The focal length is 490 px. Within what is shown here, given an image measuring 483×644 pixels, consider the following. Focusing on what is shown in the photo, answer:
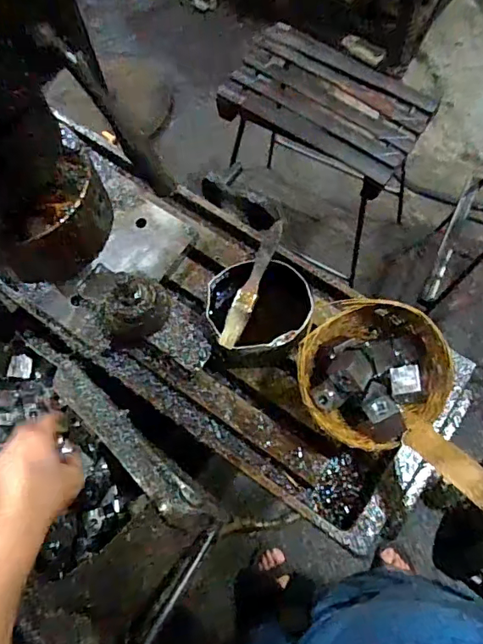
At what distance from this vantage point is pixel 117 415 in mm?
517

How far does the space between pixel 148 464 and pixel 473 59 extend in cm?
195.5

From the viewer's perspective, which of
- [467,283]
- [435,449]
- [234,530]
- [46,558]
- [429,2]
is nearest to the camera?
[435,449]

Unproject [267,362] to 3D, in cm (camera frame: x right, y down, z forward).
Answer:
(2.9, 4.4, 54.7)

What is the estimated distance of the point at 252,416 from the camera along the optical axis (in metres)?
0.527

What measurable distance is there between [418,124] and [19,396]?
2.939 feet

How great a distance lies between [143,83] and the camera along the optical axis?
173.7cm

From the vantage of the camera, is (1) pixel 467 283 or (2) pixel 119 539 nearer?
(2) pixel 119 539

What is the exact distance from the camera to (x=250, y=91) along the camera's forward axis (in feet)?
3.428

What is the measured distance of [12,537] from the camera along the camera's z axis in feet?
1.305

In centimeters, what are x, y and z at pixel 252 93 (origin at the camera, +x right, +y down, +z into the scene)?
(2.4, -48.1, 104.3)

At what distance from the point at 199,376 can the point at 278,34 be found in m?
0.863

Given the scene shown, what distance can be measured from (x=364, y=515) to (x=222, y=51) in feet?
5.701

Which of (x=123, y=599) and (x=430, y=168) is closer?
(x=123, y=599)

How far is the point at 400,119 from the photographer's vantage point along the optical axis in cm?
99.1

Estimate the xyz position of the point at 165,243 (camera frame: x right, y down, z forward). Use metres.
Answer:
(-0.089, -0.092, 0.580)

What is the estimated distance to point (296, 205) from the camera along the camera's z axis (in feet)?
5.548

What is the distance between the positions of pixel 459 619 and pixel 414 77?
182.0cm

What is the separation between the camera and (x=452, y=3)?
1.978 metres

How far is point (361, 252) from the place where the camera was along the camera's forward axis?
1.525 m

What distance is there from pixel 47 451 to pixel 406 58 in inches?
72.76

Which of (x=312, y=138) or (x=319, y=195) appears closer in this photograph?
(x=312, y=138)

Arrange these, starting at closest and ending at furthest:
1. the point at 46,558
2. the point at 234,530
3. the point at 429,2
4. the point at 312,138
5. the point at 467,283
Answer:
the point at 46,558 → the point at 312,138 → the point at 234,530 → the point at 467,283 → the point at 429,2
